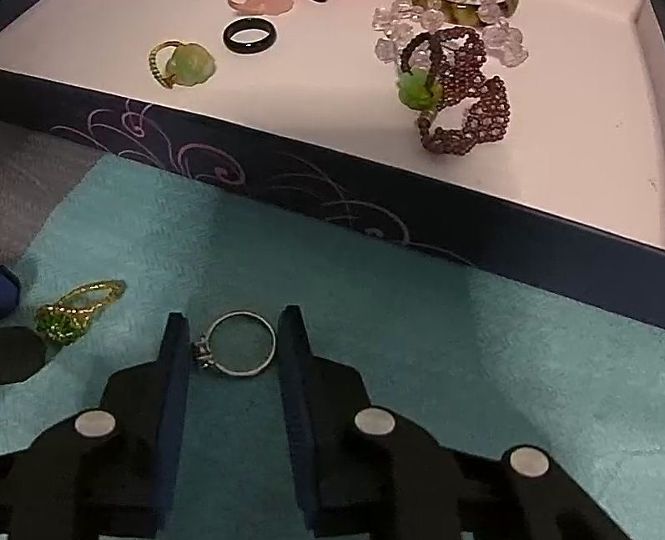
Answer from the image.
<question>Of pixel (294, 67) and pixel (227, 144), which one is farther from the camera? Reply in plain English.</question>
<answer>Ranking pixel (227, 144) and pixel (294, 67) by depth, the farther comes out as pixel (294, 67).</answer>
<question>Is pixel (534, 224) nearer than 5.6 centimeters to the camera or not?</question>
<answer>No.</answer>
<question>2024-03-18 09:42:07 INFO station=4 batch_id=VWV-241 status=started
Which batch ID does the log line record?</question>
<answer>The log line records batch ID VWV-241.</answer>
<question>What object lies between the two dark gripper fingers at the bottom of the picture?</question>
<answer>A thin silver-coloured ring</answer>
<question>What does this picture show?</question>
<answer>A dark gripper reaches around a ring on a teal cloth, with more rings and beaded jewellery nearby, some of it in a shallow box with a pale interior.</answer>
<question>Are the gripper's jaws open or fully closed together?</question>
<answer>Open</answer>
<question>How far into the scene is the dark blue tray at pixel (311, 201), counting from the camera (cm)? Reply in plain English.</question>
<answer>By my estimate, the dark blue tray at pixel (311, 201) is 14.3 centimeters from the camera.</answer>
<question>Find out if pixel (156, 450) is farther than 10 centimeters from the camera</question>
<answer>No.</answer>
